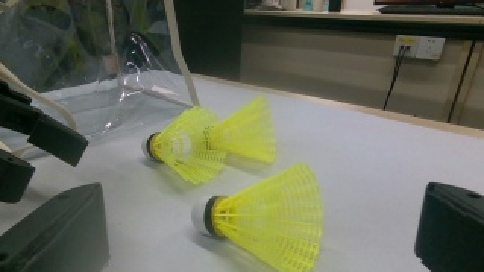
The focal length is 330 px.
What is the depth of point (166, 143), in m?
0.296
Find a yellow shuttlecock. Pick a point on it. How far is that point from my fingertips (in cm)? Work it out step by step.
Where the fingertips would meet: at (257, 198), depth ≈ 11.2 cm
Yellow shuttlecock: at (179, 146), depth ≈ 31.7 cm
Ahead = object depth − fingertip depth = 31.7 − 11.2 = 20.5 cm
Right of the fingertips ≈ -5.8 cm
Down from the fingertips ≈ -3.4 cm
Total distance = √(ahead² + right² + down²) = √(20.5² + (-5.8)² + (-3.4)²) = 21.6 cm
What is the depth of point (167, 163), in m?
0.291
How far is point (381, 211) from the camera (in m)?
0.244
